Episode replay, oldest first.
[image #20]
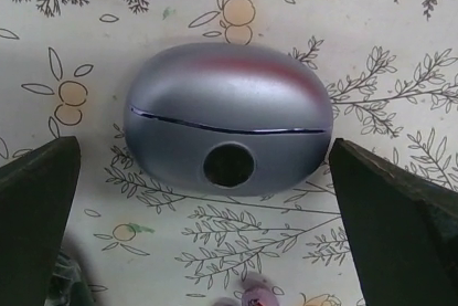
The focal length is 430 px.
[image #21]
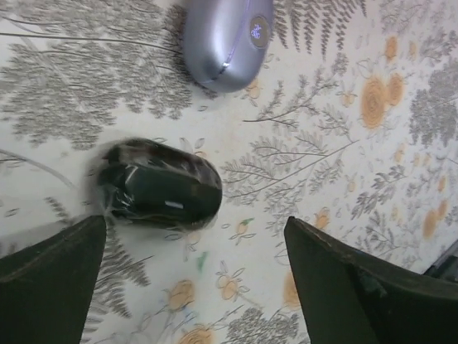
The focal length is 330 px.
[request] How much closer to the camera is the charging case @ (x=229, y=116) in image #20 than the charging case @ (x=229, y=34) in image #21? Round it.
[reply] 3 cm
